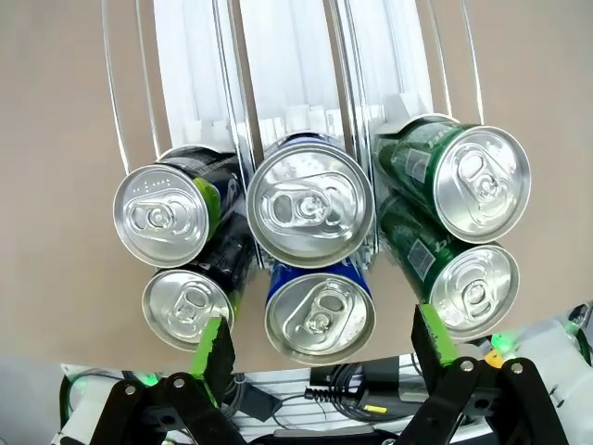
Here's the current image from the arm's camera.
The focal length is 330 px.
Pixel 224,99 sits 244 millimetres from the camera.
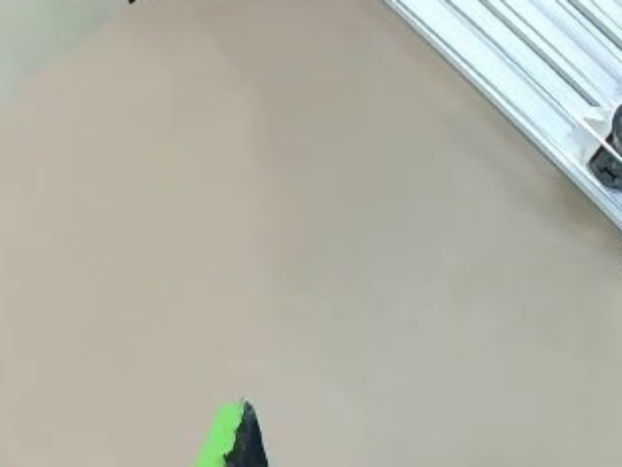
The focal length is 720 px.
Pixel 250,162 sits 578 millimetres from the camera.
